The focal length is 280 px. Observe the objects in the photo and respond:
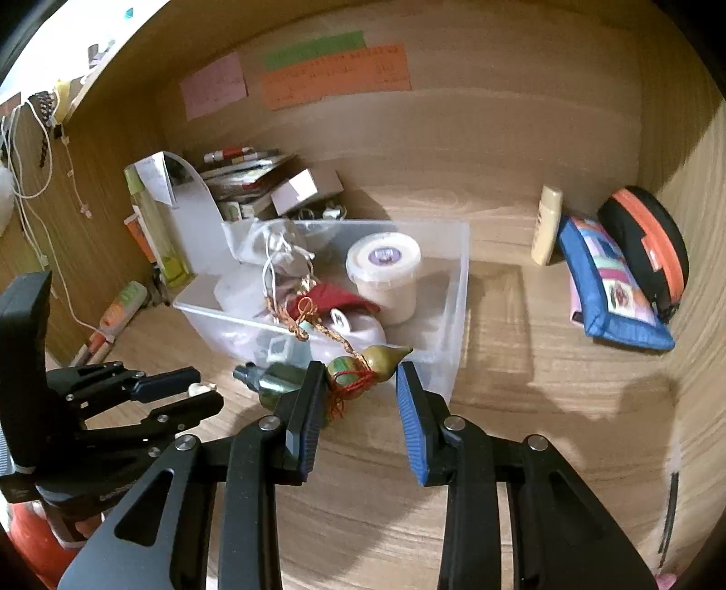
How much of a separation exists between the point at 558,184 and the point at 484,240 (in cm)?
13.8

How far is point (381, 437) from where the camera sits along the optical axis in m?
0.188

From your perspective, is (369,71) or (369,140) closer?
(369,71)

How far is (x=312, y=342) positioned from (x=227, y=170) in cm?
29.9

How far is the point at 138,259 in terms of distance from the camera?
39.0 centimetres

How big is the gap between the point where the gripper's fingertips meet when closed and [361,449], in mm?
89

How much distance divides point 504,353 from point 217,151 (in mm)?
473

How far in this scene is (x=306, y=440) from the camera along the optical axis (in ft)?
0.237

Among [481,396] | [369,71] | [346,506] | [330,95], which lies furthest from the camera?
[330,95]

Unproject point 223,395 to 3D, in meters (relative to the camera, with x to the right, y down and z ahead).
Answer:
(-0.128, 0.090, 0.233)

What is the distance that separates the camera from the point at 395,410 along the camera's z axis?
20.4 centimetres

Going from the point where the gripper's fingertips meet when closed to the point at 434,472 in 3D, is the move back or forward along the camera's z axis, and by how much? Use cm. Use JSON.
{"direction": "back", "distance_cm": 6.8}

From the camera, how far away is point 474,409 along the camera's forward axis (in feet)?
0.628

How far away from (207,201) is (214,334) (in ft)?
0.598

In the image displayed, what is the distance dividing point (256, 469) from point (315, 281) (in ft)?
0.760

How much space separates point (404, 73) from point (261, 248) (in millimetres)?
266

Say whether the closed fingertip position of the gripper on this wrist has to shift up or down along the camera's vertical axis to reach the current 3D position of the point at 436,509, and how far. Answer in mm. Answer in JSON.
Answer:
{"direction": "down", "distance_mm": 99}

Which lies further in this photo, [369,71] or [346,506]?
[369,71]

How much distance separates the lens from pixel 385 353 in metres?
0.126

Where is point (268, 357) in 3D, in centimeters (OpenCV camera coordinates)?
(-7.7, 4.8, 22.8)

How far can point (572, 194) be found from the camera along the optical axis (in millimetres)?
266

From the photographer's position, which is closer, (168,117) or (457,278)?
(457,278)

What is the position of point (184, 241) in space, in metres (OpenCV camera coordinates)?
(-0.280, -0.097, 0.381)

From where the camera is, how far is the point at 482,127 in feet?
0.866

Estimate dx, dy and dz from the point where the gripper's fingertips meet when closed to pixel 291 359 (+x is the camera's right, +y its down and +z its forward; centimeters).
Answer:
(-5.4, 1.0, 8.4)

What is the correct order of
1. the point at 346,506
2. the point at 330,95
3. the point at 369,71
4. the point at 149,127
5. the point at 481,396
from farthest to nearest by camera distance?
the point at 149,127
the point at 330,95
the point at 369,71
the point at 481,396
the point at 346,506

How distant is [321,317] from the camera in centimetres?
21.5
